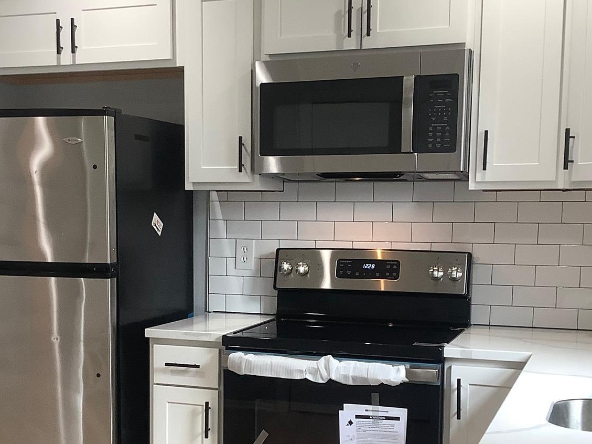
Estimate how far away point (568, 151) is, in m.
3.12
